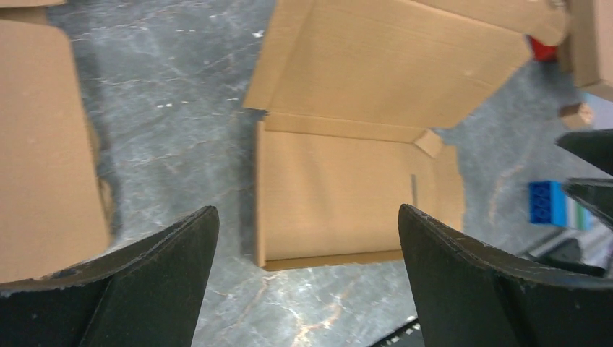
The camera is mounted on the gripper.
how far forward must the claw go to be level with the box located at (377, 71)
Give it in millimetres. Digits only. 152
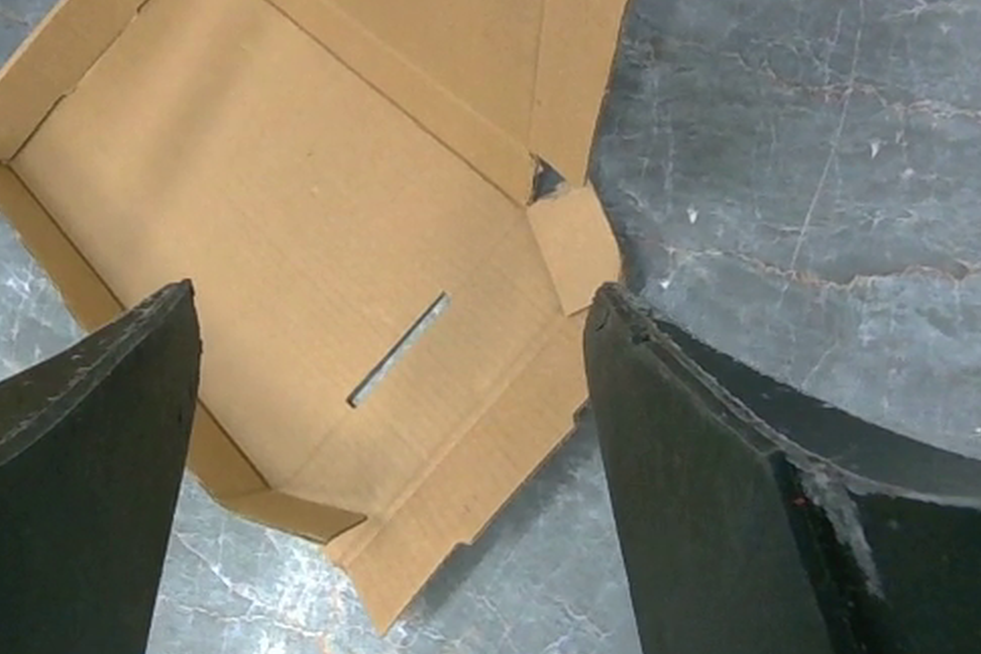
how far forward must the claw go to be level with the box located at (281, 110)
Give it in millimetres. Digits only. 162
